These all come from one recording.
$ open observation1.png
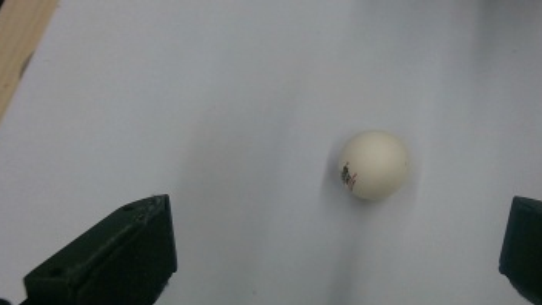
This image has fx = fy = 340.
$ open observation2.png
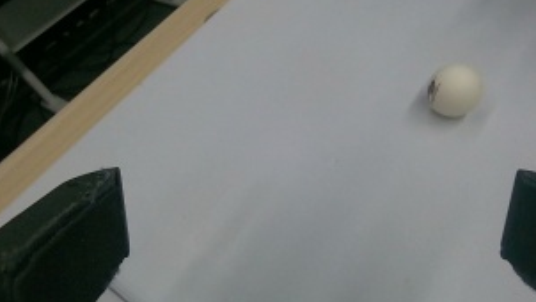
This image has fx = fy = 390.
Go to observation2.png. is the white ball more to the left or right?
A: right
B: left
A
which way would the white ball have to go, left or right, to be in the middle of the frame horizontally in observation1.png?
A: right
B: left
B
